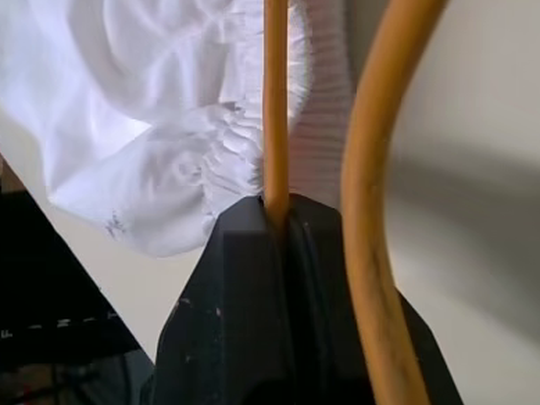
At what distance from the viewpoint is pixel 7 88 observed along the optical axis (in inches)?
11.92

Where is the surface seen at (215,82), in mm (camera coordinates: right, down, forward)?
(-13, -28, 125)

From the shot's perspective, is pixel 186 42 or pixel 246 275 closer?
pixel 246 275

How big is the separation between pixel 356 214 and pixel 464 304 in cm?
5.9

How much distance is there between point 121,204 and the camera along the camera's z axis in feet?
0.50

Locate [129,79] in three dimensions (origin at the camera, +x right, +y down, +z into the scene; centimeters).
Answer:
(-4.0, -3.5, 15.3)

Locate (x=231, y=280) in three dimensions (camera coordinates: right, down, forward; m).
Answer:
(-0.005, 0.009, 0.067)

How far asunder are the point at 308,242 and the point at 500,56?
0.183 feet

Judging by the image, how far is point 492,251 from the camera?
108 millimetres

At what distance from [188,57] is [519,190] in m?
0.08

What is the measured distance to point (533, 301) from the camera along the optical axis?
4.11 inches

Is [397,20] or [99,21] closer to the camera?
[397,20]

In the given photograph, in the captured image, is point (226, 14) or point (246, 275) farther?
point (226, 14)

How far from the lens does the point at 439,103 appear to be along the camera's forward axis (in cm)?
10.9

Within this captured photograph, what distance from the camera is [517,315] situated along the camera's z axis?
0.11 m

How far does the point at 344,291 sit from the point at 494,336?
59mm

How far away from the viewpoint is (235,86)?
11.9cm

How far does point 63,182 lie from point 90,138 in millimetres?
25

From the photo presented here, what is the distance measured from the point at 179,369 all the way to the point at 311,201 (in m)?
0.03

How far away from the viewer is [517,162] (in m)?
0.10

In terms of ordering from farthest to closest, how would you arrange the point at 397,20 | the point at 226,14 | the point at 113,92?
the point at 113,92
the point at 226,14
the point at 397,20

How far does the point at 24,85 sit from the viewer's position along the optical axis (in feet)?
0.92

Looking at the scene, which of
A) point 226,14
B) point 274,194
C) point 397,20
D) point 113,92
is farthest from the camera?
point 113,92
